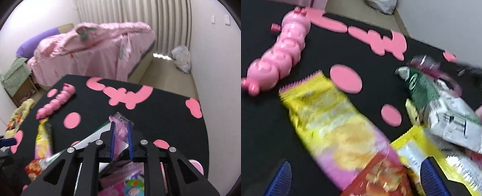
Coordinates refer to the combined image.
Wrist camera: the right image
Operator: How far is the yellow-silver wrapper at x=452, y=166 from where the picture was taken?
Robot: 19.2 centimetres
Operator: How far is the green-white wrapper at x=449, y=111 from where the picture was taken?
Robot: 19.6 centimetres
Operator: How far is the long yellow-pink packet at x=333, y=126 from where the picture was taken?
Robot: 19.8 centimetres
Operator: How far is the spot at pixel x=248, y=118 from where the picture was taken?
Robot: 17.7 centimetres
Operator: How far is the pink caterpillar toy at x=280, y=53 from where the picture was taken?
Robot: 21.8 centimetres
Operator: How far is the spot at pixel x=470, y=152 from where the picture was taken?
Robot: 20.3 centimetres
